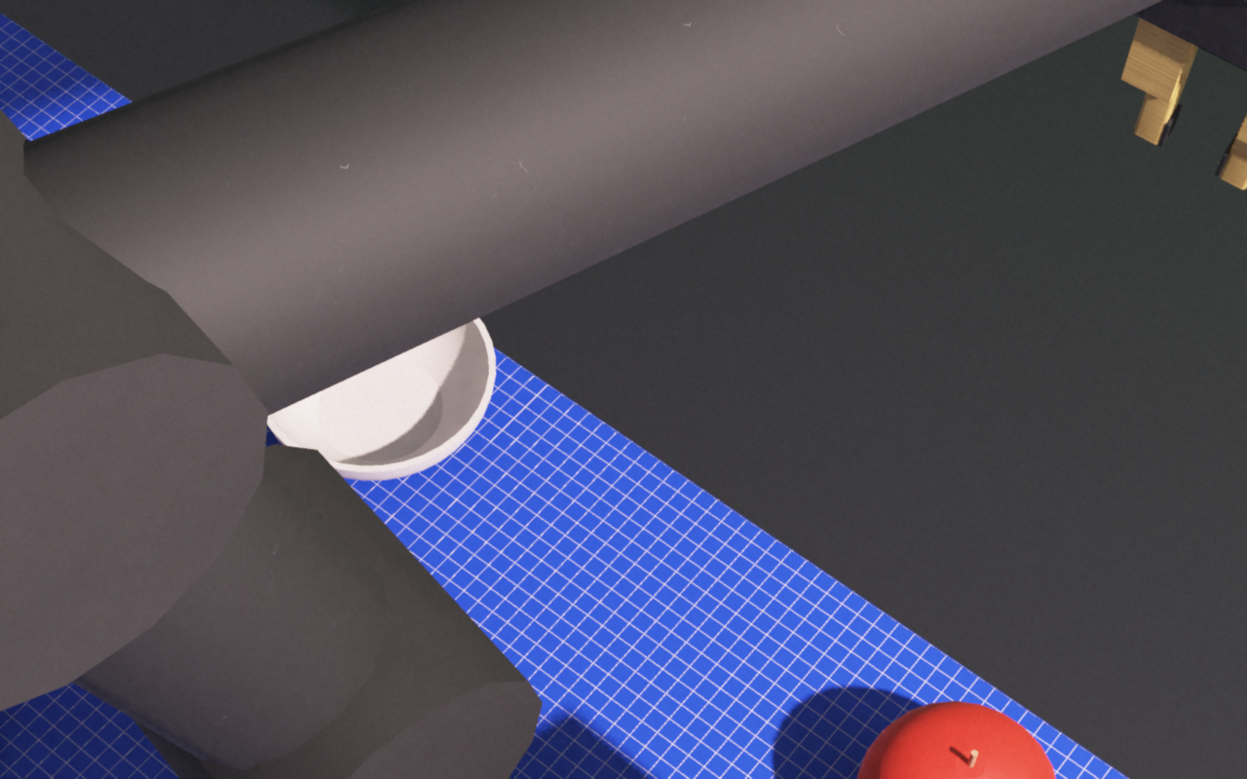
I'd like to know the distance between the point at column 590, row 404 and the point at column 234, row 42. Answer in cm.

50.6

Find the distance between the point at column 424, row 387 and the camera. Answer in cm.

99.9

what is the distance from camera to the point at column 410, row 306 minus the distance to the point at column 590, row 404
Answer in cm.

-122.8

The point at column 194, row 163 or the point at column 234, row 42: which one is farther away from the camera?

point at column 234, row 42

